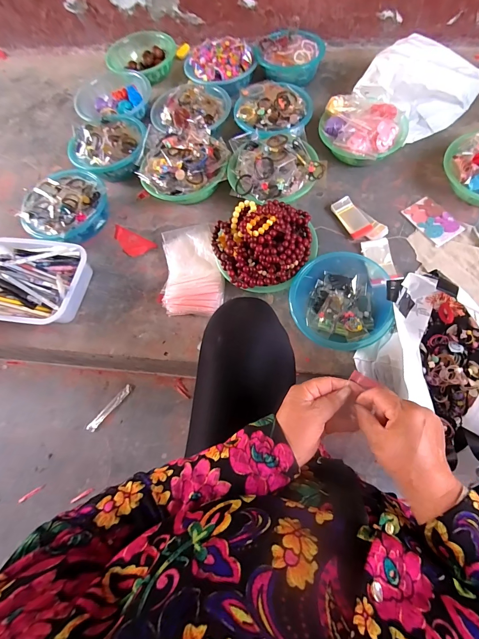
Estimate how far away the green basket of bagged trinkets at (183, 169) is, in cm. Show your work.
Edges: (139, 165), (227, 165)
True span ≈ 23.9 cm
Span in pixels = 227 - 139 = 88 px
Focal length ≈ 310 px
Depth = focal length * true span / span in pixels = 310 * 23.9 / 88 = 84.2 cm
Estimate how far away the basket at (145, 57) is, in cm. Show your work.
Edges: (105, 57), (175, 57)
True span ≈ 24.8 cm
Span in pixels = 175 - 105 = 70 px
Depth = focal length * true span / span in pixels = 310 * 24.8 / 70 = 109.8 cm
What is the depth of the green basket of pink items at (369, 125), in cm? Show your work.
Edges: (318, 128), (408, 128)
True span ≈ 25.4 cm
Span in pixels = 408 - 318 = 90 px
Depth = focal length * true span / span in pixels = 310 * 25.4 / 90 = 87.5 cm
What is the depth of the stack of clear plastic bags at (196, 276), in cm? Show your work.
Edges: (193, 225), (192, 314)
True span ≈ 21.8 cm
Span in pixels = sqrt((193 - 192)^2 + (314 - 225)^2) = 89 px
Depth = focal length * true span / span in pixels = 310 * 21.8 / 89 = 75.9 cm
